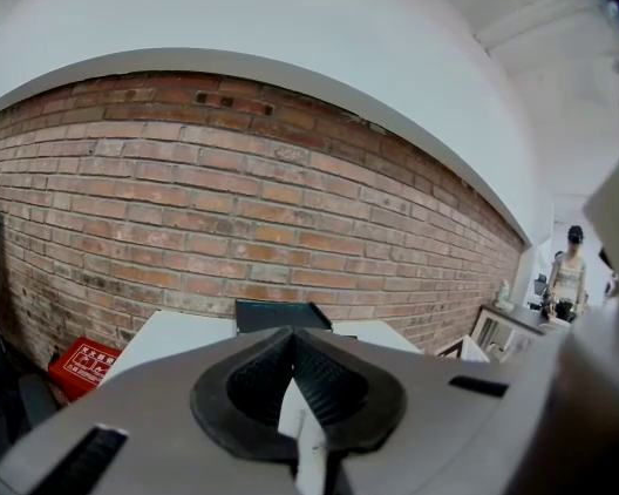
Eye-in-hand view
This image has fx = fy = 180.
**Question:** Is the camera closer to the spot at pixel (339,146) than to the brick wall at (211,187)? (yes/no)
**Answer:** No

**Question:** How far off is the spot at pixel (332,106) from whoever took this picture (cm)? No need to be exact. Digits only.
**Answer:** 47

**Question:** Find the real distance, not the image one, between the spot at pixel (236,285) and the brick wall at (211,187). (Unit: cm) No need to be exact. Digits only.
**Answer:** 28

